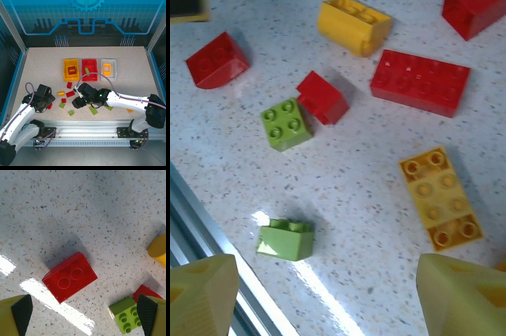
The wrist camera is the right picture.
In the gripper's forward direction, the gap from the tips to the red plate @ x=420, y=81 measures 14.1 cm.
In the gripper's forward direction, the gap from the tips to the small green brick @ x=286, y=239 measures 8.6 cm.
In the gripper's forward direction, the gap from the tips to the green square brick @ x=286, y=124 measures 14.9 cm.
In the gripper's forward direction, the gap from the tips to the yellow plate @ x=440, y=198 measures 8.9 cm.
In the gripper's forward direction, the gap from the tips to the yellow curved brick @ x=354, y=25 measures 16.4 cm.
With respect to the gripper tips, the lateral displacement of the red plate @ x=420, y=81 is 6.7 cm right.
